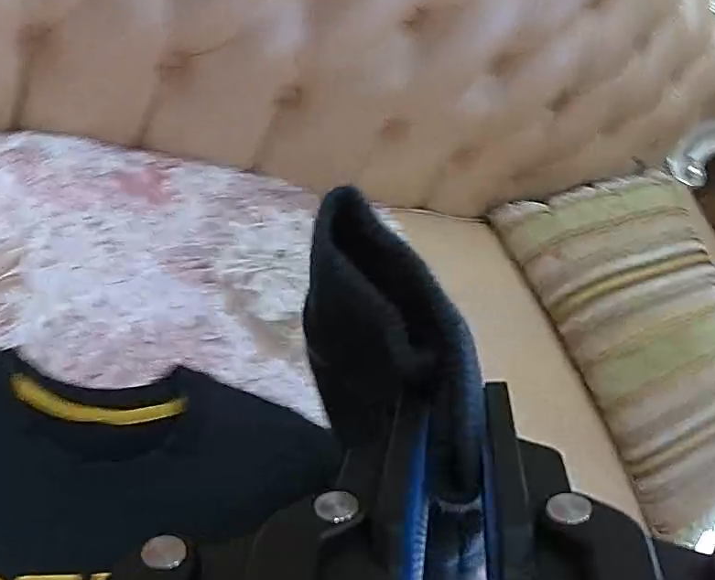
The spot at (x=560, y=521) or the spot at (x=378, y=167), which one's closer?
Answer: The spot at (x=560, y=521), by the look of it.
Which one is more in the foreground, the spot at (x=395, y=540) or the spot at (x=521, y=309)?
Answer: The spot at (x=395, y=540) is in front.
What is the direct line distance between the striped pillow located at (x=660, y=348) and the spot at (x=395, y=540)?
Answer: It's about 68.8 centimetres.
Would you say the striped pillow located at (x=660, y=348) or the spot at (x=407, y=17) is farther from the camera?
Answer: That's the striped pillow located at (x=660, y=348).
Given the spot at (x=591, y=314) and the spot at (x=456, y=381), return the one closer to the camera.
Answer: The spot at (x=456, y=381), I think.
